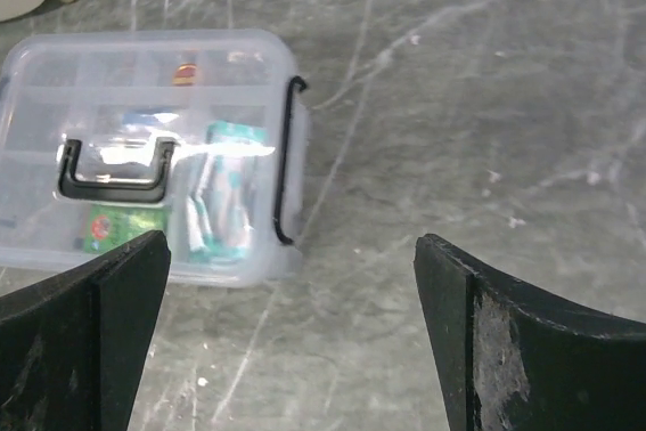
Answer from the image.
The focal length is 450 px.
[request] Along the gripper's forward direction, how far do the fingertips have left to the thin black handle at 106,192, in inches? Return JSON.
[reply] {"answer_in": 3.8}
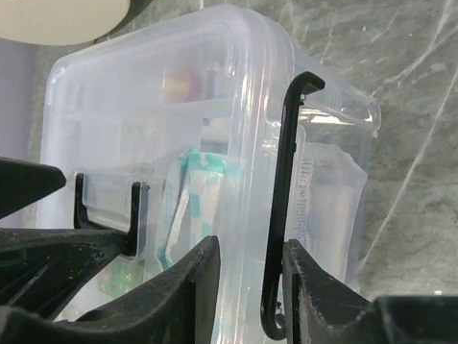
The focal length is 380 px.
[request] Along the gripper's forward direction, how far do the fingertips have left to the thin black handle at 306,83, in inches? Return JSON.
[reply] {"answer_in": 1.8}
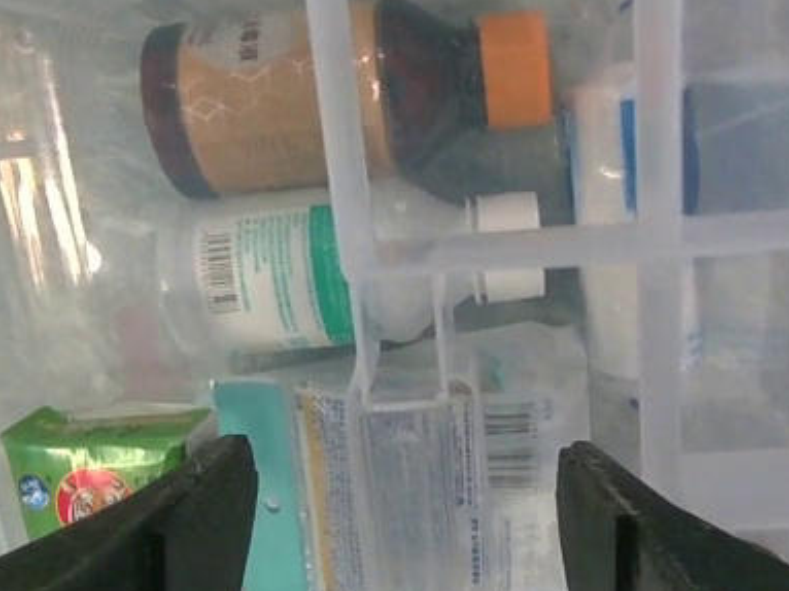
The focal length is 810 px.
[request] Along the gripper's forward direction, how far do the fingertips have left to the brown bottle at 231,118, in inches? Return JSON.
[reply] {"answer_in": 3.3}
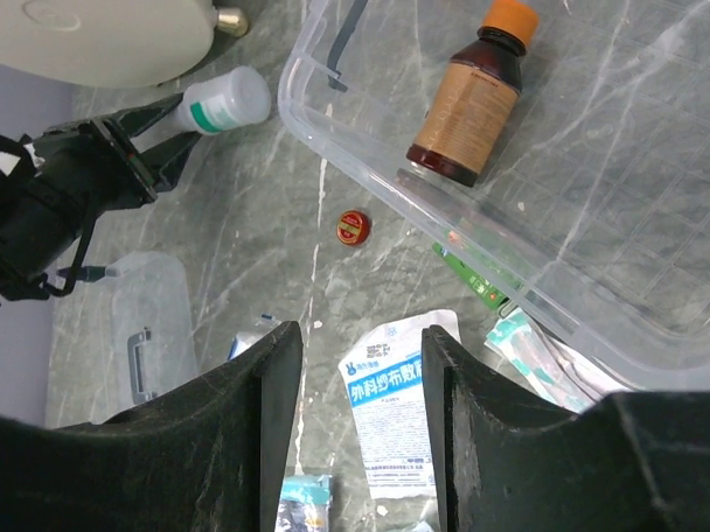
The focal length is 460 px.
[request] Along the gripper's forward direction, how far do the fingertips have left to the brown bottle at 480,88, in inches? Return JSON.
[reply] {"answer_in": 6.0}
